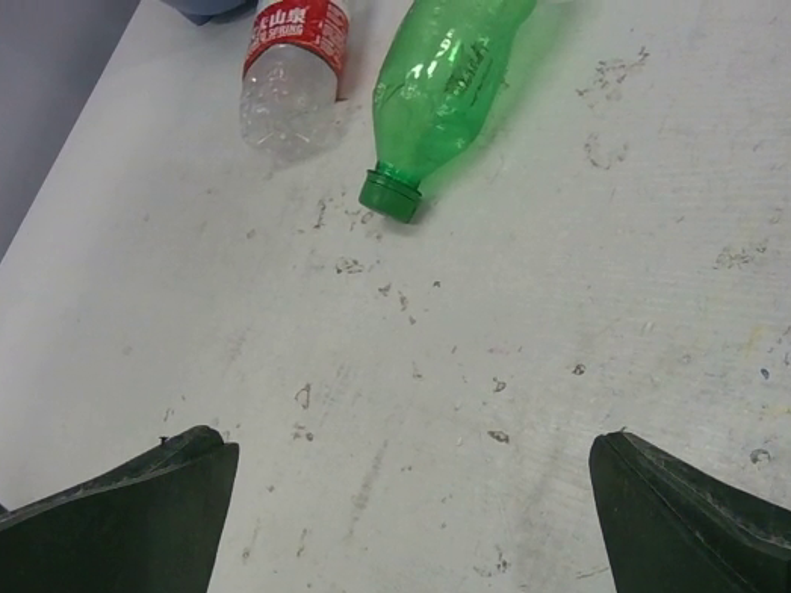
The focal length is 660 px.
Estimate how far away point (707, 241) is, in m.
0.270
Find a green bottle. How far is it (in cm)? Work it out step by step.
Pixel: (443, 68)
Opposite edges: (380, 73), (486, 118)
Size in the image = √((486 - 380)² + (118 - 73)²) = 115 px
True size ≈ 6.0 cm
Depth = focal length × true size / size in the image = 660 × 6.0 / 115 = 34.4 cm
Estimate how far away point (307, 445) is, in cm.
34.5
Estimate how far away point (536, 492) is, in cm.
26.9
